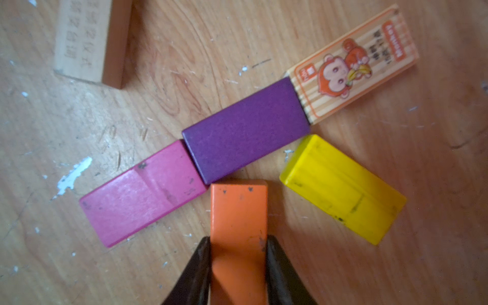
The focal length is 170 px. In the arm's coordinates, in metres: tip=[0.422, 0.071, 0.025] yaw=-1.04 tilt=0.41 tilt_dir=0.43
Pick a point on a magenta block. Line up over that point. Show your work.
Magenta block: at (161, 183)
Where the gripper would land: (239, 246)
Error right in the image ~ -0.040 m
Error up in the image ~ 0.034 m
Image right, in the arm's axes = (cos(yaw), sin(yaw)) = (cos(-1.04), sin(-1.04)) = (0.506, -0.862)
Image up, in the arm's axes = (-sin(yaw), cos(yaw)) = (0.862, 0.506)
Move = error right * image right + error up * image up = -0.040 * (0.506, -0.862) + 0.034 * (0.862, 0.506) = (0.009, 0.052) m
New position = tip + move = (0.422, 0.071) + (0.009, 0.052) = (0.431, 0.123) m
Distance to move = sqrt(0.009**2 + 0.052**2) = 0.053 m
Lined up already (within 0.02 m)? 0.053 >= 0.02, so no
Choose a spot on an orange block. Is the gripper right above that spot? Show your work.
Orange block: at (239, 197)
Where the gripper would land: (239, 246)
Error right in the image ~ -0.001 m
Error up in the image ~ 0.028 m
Image right, in the arm's axes = (cos(yaw), sin(yaw)) = (cos(-1.04), sin(-1.04)) = (0.506, -0.862)
Image up, in the arm's axes = (-sin(yaw), cos(yaw)) = (0.862, 0.506)
Move = error right * image right + error up * image up = -0.001 * (0.506, -0.862) + 0.028 * (0.862, 0.506) = (0.024, 0.015) m
New position = tip + move = (0.422, 0.071) + (0.024, 0.015) = (0.446, 0.086) m
Distance to move = sqrt(0.024**2 + 0.015**2) = 0.028 m
Lined up (within 0.02 m)? 0.028 >= 0.02, so no
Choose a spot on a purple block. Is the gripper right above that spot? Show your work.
Purple block: at (263, 122)
Where the gripper would land: (239, 246)
Error right in the image ~ 0.011 m
Error up in the image ~ 0.063 m
Image right, in the arm's axes = (cos(yaw), sin(yaw)) = (cos(-1.04), sin(-1.04)) = (0.506, -0.862)
Image up, in the arm's axes = (-sin(yaw), cos(yaw)) = (0.862, 0.506)
Move = error right * image right + error up * image up = 0.011 * (0.506, -0.862) + 0.063 * (0.862, 0.506) = (0.060, 0.022) m
New position = tip + move = (0.422, 0.071) + (0.060, 0.022) = (0.482, 0.093) m
Distance to move = sqrt(0.060**2 + 0.022**2) = 0.064 m
Lined up (within 0.02 m)? 0.064 >= 0.02, so no
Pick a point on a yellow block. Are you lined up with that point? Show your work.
Yellow block: at (321, 173)
Where the gripper would land: (239, 246)
Error right in the image ~ 0.042 m
Error up in the image ~ 0.039 m
Image right, in the arm's axes = (cos(yaw), sin(yaw)) = (cos(-1.04), sin(-1.04)) = (0.506, -0.862)
Image up, in the arm's axes = (-sin(yaw), cos(yaw)) = (0.862, 0.506)
Move = error right * image right + error up * image up = 0.042 * (0.506, -0.862) + 0.039 * (0.862, 0.506) = (0.055, -0.016) m
New position = tip + move = (0.422, 0.071) + (0.055, -0.016) = (0.477, 0.055) m
Distance to move = sqrt(0.055**2 + (-0.016)**2) = 0.057 m
Lined up (within 0.02 m)? 0.057 >= 0.02, so no
